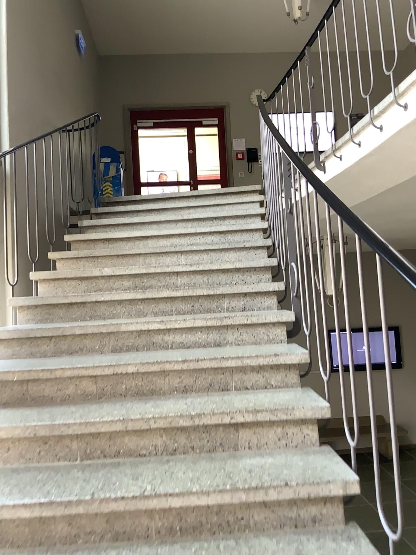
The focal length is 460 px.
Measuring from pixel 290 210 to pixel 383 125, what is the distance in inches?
32.3

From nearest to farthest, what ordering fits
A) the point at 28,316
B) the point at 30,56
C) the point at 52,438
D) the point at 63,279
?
the point at 52,438
the point at 28,316
the point at 63,279
the point at 30,56

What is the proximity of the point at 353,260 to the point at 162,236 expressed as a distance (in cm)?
229

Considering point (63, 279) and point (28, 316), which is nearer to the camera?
point (28, 316)

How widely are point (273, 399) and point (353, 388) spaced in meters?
0.36

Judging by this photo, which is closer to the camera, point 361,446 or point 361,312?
point 361,312

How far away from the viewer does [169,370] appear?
207cm

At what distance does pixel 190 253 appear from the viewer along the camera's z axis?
3.25 metres

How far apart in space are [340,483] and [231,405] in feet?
1.66

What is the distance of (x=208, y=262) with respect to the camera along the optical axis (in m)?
3.10

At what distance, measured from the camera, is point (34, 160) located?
11.8 ft

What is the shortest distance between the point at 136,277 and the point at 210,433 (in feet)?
4.61

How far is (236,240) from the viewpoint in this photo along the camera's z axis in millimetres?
3443

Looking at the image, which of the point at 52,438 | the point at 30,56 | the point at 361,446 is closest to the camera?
the point at 361,446

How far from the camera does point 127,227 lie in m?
3.81

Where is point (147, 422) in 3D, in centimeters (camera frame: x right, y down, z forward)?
(-23, 58, 178)

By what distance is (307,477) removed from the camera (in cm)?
149

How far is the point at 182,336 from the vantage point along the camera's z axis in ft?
7.91

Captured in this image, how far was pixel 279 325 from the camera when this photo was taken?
2.39m

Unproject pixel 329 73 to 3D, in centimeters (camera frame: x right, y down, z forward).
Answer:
(89, -144, 337)

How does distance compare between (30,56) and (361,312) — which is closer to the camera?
(361,312)

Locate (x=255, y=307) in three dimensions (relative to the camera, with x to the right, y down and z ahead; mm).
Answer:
(269, 202, 2562)

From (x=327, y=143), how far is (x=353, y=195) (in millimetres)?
487
